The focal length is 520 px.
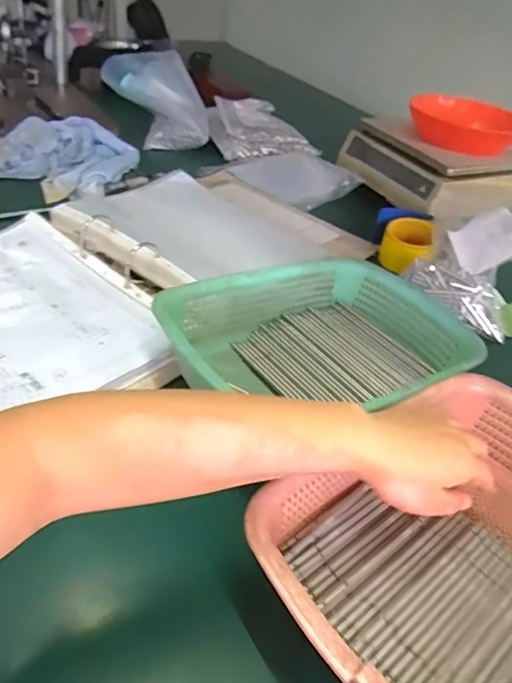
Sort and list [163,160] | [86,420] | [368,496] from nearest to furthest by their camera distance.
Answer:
[86,420] → [368,496] → [163,160]

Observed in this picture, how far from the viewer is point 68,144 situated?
2.783 feet

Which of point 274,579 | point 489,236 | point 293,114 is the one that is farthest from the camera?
point 293,114

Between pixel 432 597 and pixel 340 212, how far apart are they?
2.402 feet

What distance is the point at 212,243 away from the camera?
2.747 feet

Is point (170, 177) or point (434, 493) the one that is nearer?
point (434, 493)

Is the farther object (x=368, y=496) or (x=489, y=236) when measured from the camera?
(x=489, y=236)

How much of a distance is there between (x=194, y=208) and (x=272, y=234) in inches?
5.04

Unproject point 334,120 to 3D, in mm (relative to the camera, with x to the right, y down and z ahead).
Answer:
(243, -686, 1645)

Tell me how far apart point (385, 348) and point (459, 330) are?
0.273 ft

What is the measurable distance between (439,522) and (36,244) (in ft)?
1.782

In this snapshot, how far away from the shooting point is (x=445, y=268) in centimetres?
71.6

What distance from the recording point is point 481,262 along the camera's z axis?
2.363 feet

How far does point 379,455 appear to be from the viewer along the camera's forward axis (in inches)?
12.44

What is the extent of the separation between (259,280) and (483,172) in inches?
20.86

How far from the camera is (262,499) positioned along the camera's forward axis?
342mm

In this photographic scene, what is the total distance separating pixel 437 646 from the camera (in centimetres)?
31.6

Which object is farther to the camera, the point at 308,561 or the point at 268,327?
the point at 268,327

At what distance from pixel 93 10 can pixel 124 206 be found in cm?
94.3

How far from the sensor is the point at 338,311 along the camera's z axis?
25.17 inches

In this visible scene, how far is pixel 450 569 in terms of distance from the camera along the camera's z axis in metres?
0.365

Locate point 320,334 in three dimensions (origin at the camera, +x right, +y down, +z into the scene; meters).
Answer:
(0.073, -0.008, 0.594)

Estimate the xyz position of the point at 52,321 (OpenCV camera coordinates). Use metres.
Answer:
(-0.208, -0.020, 0.538)
